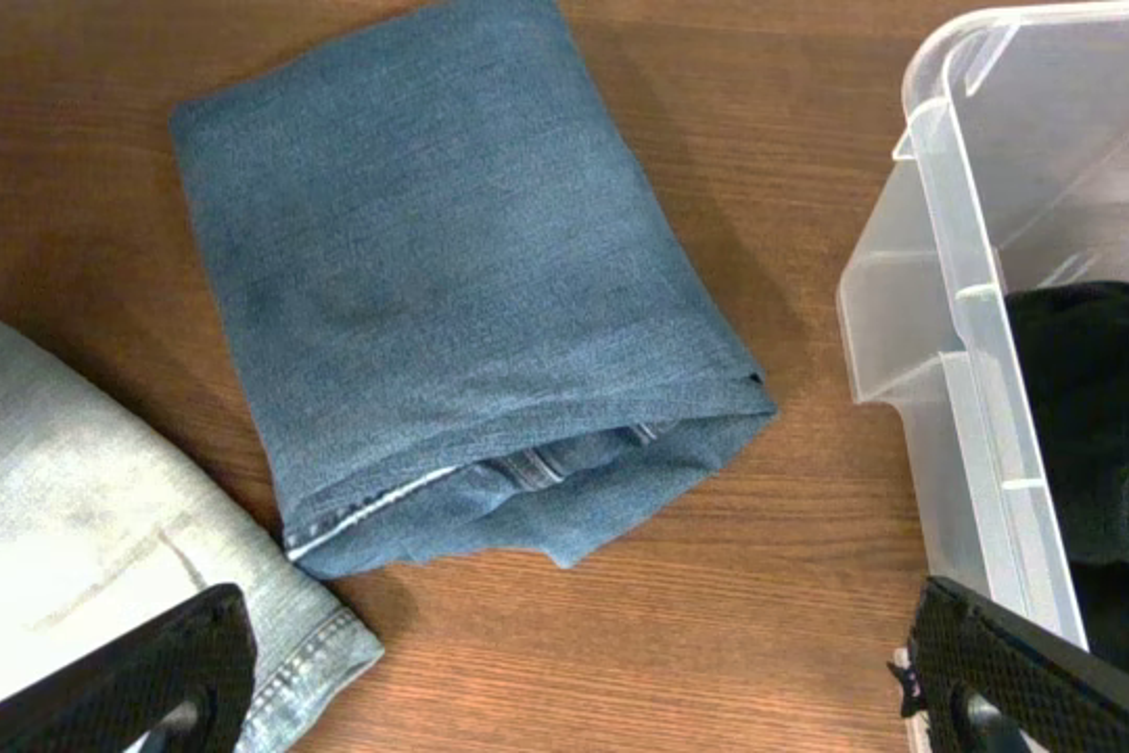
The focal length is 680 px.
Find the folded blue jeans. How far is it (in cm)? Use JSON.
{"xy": [440, 272], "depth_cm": 27.1}
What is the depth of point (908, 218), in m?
0.218
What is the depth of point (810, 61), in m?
0.361
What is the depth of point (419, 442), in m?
0.245
